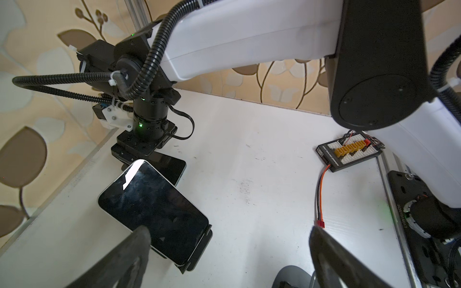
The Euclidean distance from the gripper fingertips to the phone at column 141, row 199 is 6.5 in.
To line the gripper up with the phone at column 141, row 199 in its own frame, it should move 4.6 in to the left and 2.7 in down.
